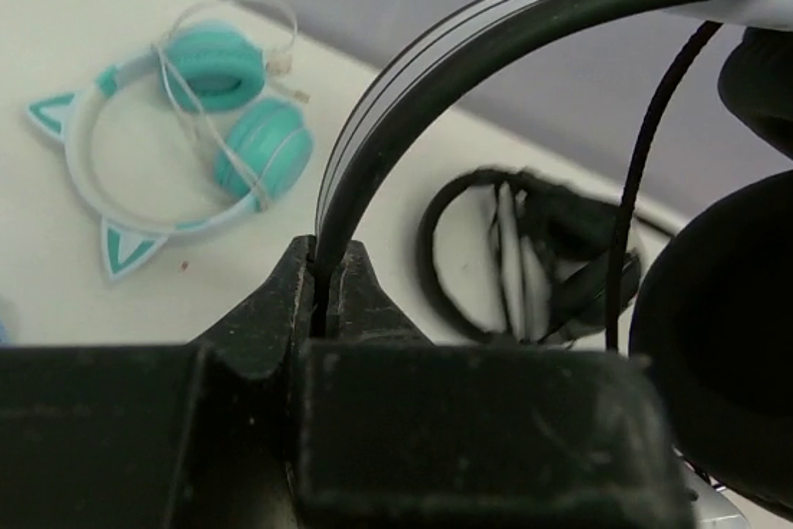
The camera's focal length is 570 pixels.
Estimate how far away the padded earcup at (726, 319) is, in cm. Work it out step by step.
Real size ≈ 7.8 cm
Edge pixels: (726, 197), (726, 483)
Size in the image = 483 − 197 = 286 px
Distance from the camera = focal length × real size / size in the image = 570 × 7.8 / 286 = 15.5 cm
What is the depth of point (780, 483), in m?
0.14
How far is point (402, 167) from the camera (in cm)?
53.9
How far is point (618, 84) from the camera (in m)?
0.51
